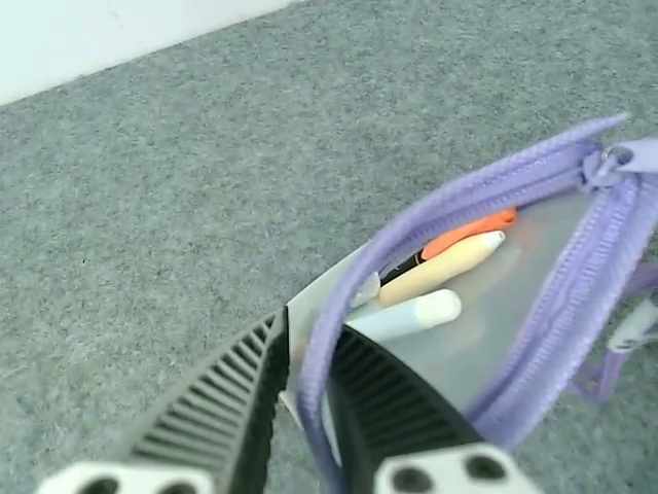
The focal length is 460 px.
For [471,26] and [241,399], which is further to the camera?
[471,26]

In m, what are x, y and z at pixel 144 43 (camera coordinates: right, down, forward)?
(-0.169, -0.188, 0.431)

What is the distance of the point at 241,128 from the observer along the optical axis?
0.39 metres

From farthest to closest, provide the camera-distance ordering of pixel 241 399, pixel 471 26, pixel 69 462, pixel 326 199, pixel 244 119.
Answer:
pixel 471 26
pixel 244 119
pixel 326 199
pixel 69 462
pixel 241 399

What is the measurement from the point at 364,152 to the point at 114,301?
0.712 ft

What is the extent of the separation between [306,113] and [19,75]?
0.824 feet

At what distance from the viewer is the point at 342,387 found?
9.7 cm

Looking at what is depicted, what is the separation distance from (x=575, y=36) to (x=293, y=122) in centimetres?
27.9

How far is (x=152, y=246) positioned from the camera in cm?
34.0

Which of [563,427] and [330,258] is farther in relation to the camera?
[330,258]

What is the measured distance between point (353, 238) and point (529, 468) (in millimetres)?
179

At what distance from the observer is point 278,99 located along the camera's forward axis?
0.41 meters

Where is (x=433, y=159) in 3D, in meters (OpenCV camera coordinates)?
(0.085, -0.071, 0.372)

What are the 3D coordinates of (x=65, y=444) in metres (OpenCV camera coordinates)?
(-0.156, 0.117, 0.277)

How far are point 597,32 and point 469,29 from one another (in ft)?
0.39

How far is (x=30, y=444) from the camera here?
27.7 centimetres

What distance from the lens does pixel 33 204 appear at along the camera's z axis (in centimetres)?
36.0

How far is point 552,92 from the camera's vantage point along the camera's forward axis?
402 millimetres

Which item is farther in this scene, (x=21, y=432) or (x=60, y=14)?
(x=60, y=14)

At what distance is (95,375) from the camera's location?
29.6 centimetres

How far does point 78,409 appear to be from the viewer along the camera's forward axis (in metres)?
0.29

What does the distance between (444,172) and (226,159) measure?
0.17 m

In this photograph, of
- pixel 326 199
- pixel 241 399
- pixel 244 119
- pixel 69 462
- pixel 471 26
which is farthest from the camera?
pixel 471 26
